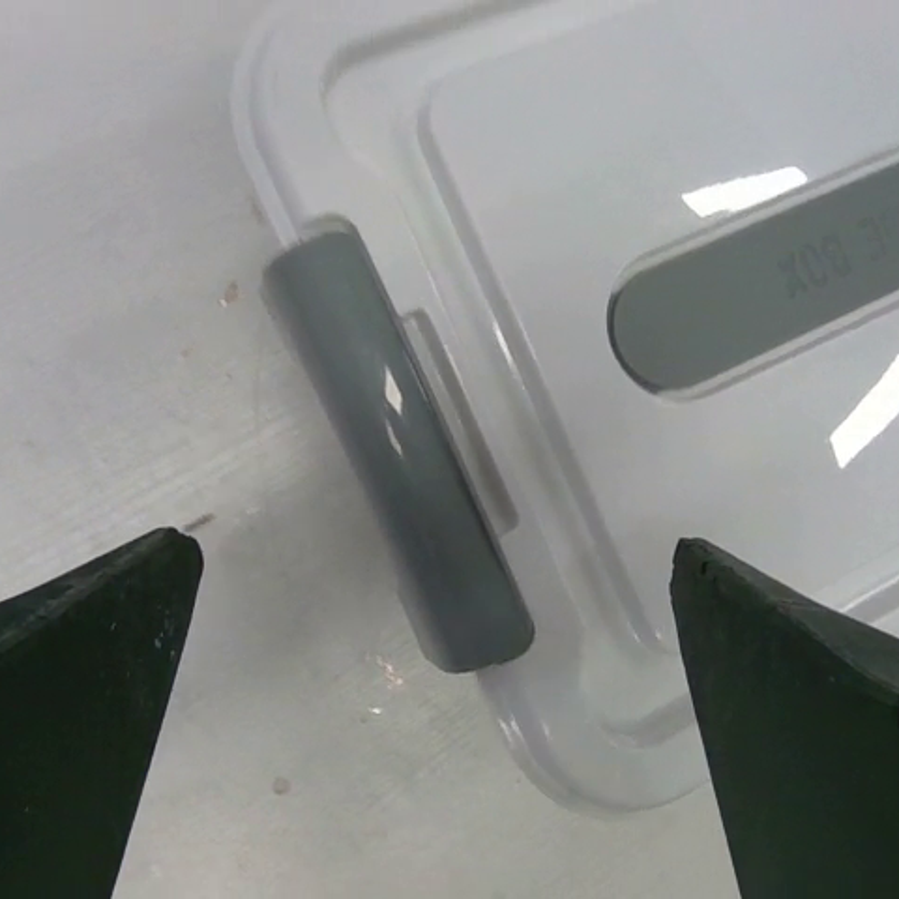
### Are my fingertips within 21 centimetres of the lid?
yes

